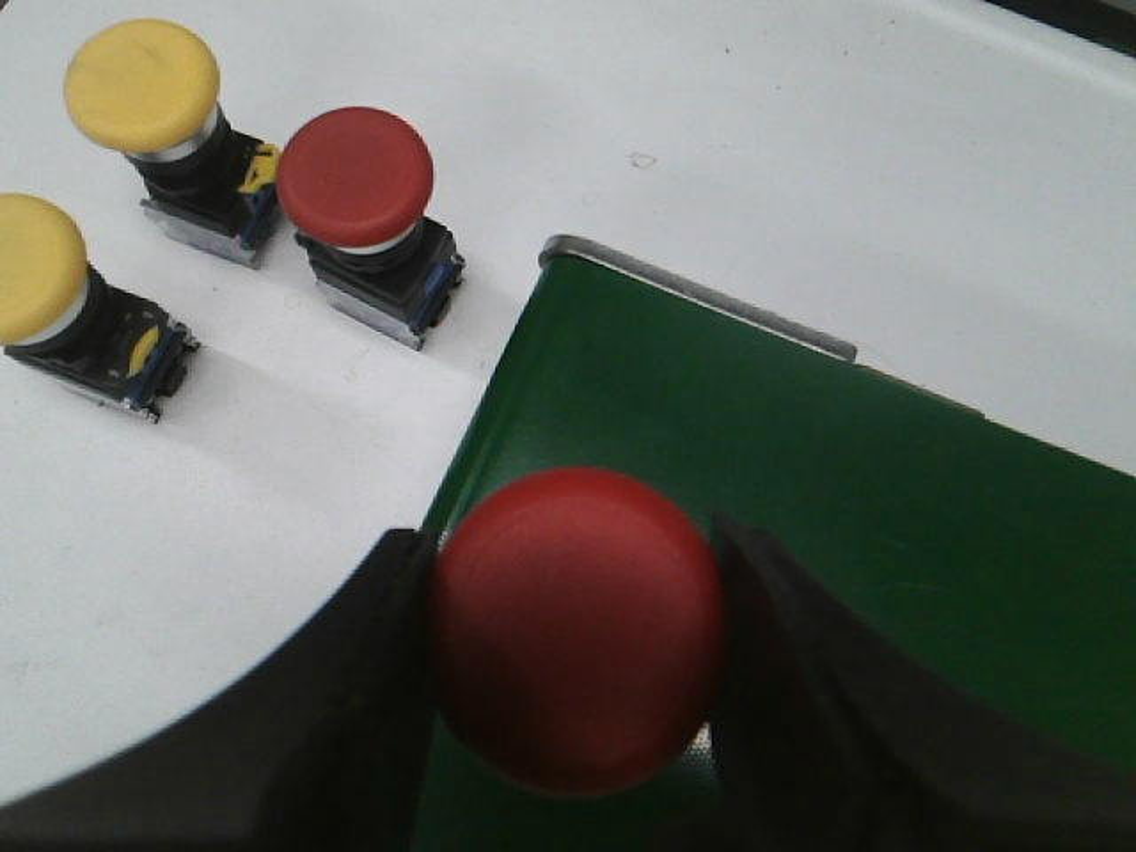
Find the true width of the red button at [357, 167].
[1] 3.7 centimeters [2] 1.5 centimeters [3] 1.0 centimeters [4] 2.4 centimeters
[1] 3.7 centimeters

